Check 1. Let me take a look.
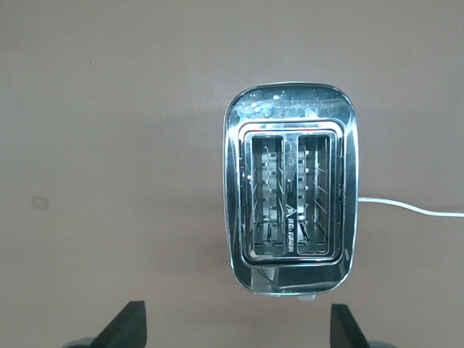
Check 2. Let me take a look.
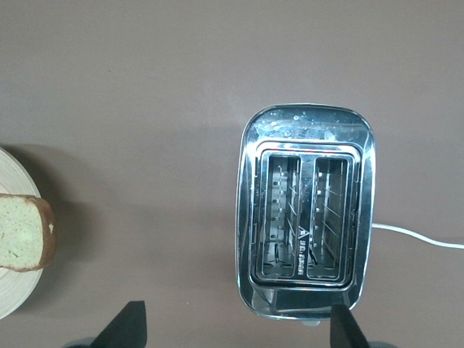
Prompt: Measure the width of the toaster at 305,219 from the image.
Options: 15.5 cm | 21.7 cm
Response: 15.5 cm

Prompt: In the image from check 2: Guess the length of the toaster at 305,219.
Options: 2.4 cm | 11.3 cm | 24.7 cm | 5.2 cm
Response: 24.7 cm

